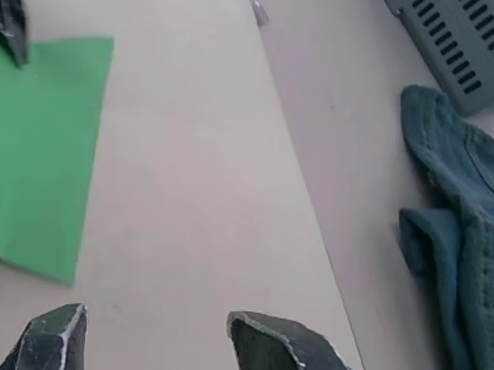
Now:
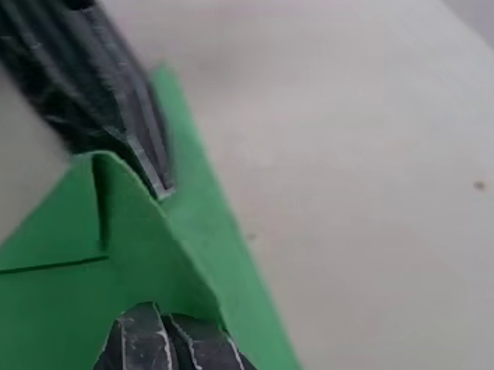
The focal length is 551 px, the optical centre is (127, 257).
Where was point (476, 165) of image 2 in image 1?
[269, 289]
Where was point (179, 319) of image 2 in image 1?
on the gripper
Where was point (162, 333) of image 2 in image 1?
on the gripper
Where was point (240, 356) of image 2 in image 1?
on the gripper
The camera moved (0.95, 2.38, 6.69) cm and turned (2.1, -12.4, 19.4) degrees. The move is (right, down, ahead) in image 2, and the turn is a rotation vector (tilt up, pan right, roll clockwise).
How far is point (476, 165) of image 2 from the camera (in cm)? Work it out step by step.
Same point in image 1: (269, 289)
Lens distortion: too large to triangulate
Depth by eye ≈ 19.4 cm
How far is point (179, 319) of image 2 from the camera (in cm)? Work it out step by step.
Same point in image 1: it moves with the camera, so can't triangulate
Depth by eye ≈ 8.9 cm
